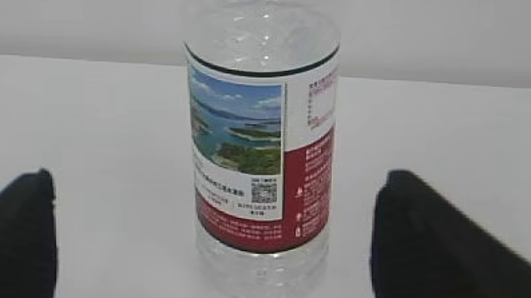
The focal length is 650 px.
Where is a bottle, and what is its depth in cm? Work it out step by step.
Pixel: (261, 35)
Edges: (185, 38), (339, 35)
Size in pixels = sqrt((339 - 185)**2 + (38 - 35)**2) = 154 px
Physical size ~ 5.9 cm
Distance = focal length * physical size / size in pixels = 650 * 5.9 / 154 = 24.9 cm
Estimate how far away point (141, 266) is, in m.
0.33
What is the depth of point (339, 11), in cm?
47.4
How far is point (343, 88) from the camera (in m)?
0.47
